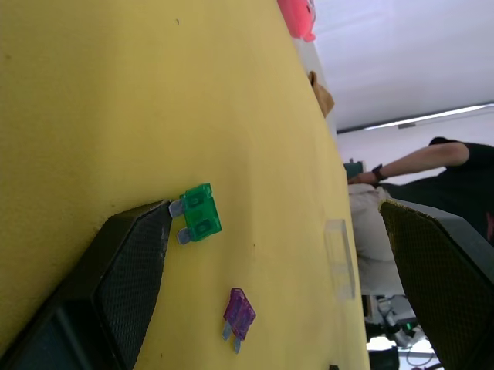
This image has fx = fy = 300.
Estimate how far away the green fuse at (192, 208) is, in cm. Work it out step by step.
Physical span ≈ 1.9 cm
Endpoints: (187, 191), (202, 239)
Span in the image = √((202 − 187)² + (239 − 191)²) = 50 px
Distance from the camera = focal length × physical span / span in the image = 300 × 1.9 / 50 = 11.4 cm
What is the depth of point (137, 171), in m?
0.102
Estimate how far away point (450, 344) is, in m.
0.066
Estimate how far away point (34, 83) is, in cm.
7.6
